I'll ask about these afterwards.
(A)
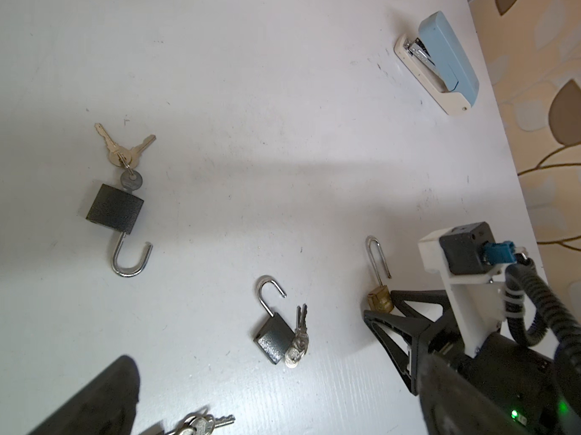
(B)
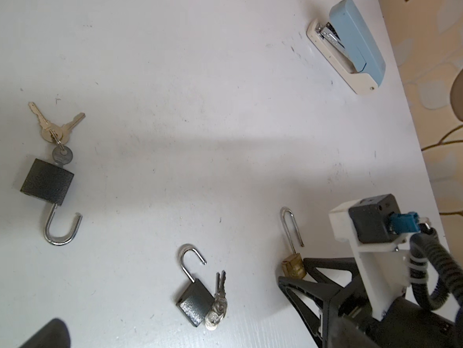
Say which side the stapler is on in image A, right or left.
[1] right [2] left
[1] right
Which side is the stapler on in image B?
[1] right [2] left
[1] right
